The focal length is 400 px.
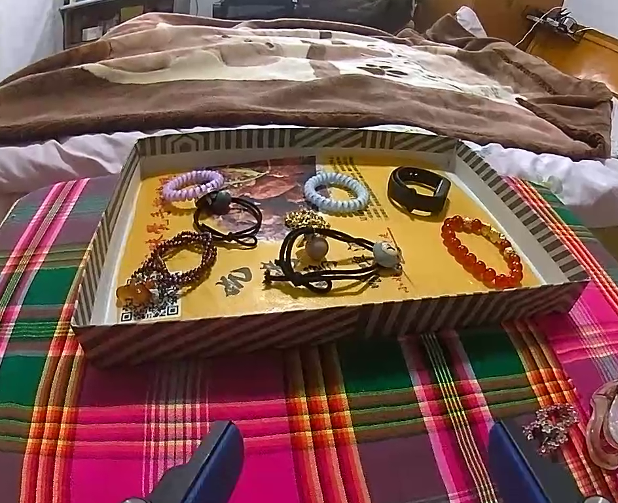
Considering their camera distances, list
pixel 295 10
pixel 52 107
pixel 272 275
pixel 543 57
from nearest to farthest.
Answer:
pixel 272 275 < pixel 52 107 < pixel 543 57 < pixel 295 10

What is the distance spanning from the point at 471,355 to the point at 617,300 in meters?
0.182

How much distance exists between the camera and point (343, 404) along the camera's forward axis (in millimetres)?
190

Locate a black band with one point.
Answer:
(419, 190)

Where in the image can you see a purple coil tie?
(193, 185)

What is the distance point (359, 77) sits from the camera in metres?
0.861

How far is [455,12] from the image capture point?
1841 mm

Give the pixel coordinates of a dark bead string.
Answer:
(177,259)

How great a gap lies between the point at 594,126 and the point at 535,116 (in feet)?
0.595

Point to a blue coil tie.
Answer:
(337, 190)

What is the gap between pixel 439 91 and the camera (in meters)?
0.912

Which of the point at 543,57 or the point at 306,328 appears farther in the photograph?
the point at 543,57

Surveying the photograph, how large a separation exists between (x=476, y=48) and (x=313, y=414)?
1892 mm

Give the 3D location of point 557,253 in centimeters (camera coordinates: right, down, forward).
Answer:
(18.9, -0.4, 26.9)

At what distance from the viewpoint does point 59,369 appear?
0.625 feet

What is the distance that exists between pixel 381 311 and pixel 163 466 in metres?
0.132

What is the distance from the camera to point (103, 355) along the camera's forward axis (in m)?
0.186

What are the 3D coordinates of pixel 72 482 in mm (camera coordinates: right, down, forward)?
(-116, 99, 142)

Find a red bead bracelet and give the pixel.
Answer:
[481, 252]

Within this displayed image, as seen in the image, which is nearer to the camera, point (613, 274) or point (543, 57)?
point (613, 274)

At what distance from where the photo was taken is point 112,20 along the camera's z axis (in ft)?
6.337

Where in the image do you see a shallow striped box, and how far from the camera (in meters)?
[268, 334], 0.200 meters

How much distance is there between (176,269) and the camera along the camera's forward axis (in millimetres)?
255
